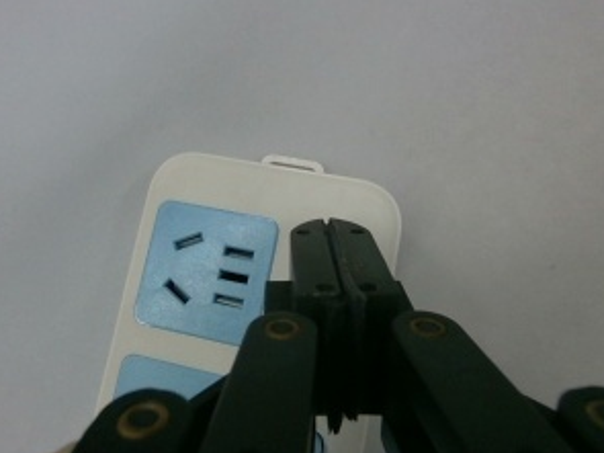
camera to the power strip at [195, 185] distance pls
[A] 0.295 m
[B] 0.458 m
[C] 0.190 m
[D] 0.122 m
[D] 0.122 m

I want the one farther from the camera, the point at [170, 13] or the point at [596, 179].
[A] the point at [170, 13]
[B] the point at [596, 179]
[A] the point at [170, 13]

distance camera the point at [50, 152]
[A] 0.234 m
[B] 0.342 m
[C] 0.110 m
[D] 0.160 m
[D] 0.160 m

